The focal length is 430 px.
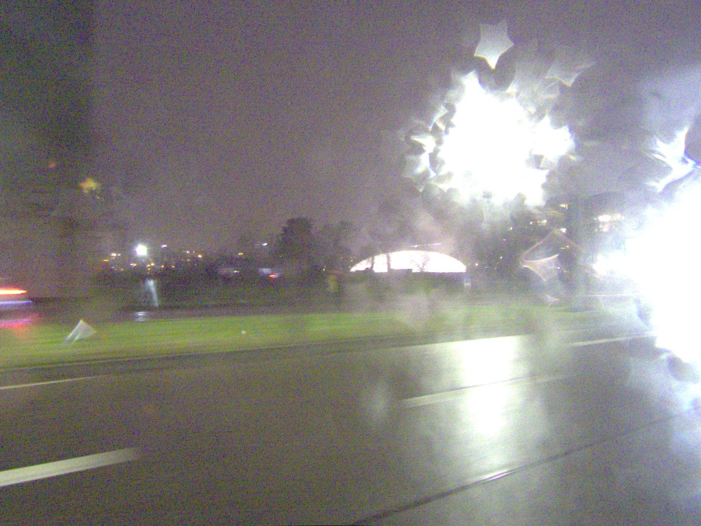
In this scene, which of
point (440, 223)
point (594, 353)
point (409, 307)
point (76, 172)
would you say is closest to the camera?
point (594, 353)

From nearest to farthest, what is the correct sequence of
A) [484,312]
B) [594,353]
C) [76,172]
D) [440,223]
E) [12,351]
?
[12,351]
[594,353]
[484,312]
[76,172]
[440,223]

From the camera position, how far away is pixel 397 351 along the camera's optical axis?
7.99m

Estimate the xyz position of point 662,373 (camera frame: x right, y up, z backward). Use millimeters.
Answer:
(4610, -1573, -6600)

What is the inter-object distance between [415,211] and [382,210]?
245 cm

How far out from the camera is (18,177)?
74.8 ft

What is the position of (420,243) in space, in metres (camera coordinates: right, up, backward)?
(4.77, 1.29, -29.75)

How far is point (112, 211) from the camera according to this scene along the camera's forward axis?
18.8m

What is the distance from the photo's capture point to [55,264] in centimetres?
2365

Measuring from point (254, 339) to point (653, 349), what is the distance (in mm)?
7814

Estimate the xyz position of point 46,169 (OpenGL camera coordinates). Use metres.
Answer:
(-17.07, 5.05, -23.53)

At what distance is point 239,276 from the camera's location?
182ft

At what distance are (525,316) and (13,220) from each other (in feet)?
84.3

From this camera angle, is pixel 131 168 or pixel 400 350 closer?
pixel 400 350

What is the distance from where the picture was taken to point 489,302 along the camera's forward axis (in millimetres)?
16700

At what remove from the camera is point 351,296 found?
81.9 ft

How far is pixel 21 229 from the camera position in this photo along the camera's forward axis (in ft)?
74.9

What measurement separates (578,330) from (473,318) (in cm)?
250

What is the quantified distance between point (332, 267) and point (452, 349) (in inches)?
975

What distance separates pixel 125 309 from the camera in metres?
18.2

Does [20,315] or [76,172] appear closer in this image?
[20,315]

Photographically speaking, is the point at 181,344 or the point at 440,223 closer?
the point at 181,344

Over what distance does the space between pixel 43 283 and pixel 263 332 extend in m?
21.5
